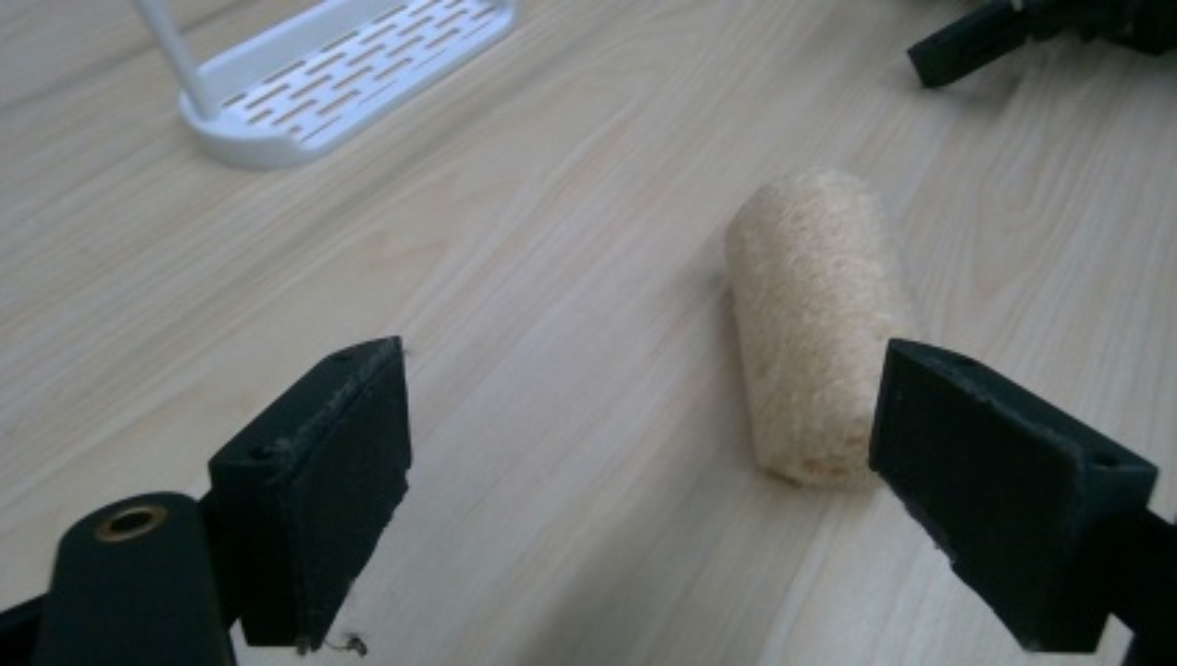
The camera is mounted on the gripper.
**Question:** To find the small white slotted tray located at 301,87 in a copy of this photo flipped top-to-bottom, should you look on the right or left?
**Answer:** Left.

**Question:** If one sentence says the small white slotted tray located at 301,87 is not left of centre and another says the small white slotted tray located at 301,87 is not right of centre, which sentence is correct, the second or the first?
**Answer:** The second.

